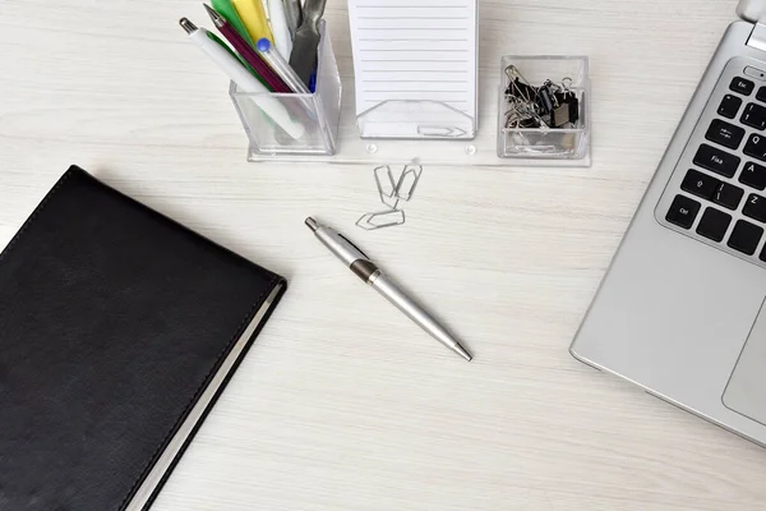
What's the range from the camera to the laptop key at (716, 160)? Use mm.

743 mm

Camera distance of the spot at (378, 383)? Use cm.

73.9 cm

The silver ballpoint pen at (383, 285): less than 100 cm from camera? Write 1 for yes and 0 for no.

1

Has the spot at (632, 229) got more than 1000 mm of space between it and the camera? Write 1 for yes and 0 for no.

0

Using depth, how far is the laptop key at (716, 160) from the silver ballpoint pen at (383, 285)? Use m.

0.216 m

